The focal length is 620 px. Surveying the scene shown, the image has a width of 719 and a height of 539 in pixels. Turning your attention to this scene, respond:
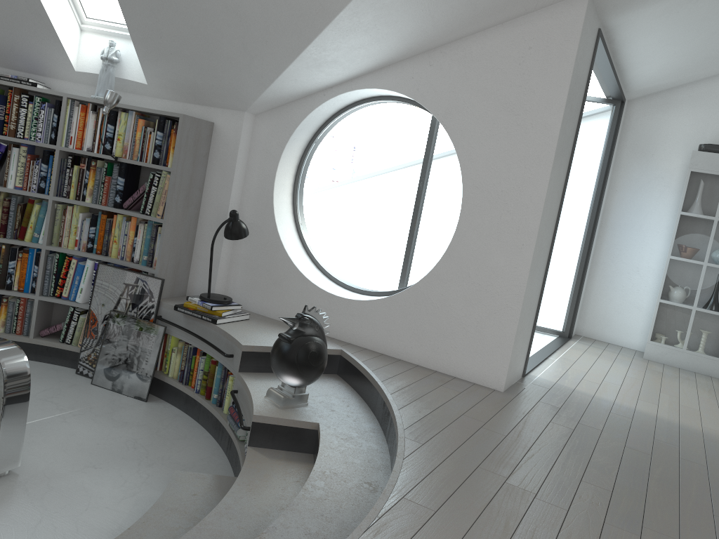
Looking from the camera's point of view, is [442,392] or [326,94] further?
[326,94]

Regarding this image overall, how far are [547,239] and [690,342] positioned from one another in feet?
81.1

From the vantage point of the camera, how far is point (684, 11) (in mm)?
4212

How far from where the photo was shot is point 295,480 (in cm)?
297

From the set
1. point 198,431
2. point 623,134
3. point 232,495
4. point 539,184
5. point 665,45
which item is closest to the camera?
point 232,495

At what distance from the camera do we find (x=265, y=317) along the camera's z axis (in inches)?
183

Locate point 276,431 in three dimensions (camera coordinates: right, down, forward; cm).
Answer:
(-43, 94, 325)

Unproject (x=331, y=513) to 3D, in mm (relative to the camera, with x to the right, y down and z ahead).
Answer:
(-107, 1012, 2398)

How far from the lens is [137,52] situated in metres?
4.48

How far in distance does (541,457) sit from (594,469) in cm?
24

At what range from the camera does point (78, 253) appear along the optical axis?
472 centimetres

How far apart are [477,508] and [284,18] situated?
109 inches

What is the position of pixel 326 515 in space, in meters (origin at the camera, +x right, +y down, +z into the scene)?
(-0.12, 1.01, 2.38)

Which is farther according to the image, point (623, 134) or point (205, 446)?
point (623, 134)

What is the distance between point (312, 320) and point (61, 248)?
2438 mm

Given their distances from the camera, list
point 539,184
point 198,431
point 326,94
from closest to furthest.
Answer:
point 539,184, point 198,431, point 326,94

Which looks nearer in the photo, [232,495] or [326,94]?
[232,495]

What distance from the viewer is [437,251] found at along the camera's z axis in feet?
135

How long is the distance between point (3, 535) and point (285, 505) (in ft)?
4.04

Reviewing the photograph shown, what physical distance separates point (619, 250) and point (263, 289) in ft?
12.4

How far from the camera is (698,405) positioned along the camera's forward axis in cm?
449

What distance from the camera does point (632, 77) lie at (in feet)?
18.1

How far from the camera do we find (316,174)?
3546cm
